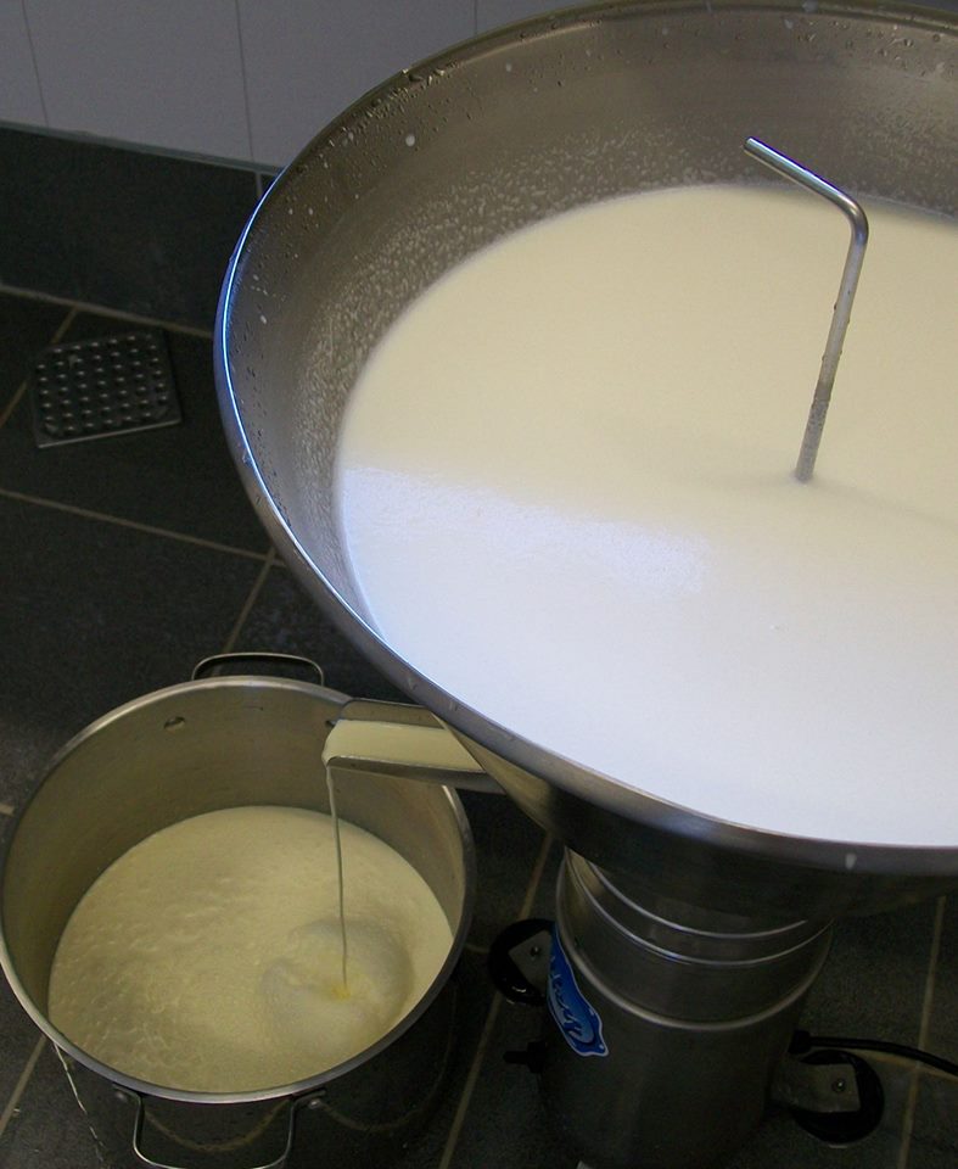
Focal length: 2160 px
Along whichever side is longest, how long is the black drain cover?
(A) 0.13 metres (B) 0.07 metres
A
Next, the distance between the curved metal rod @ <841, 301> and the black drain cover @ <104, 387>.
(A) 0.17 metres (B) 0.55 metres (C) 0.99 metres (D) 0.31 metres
C
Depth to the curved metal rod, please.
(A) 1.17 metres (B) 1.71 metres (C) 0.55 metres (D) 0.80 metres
A
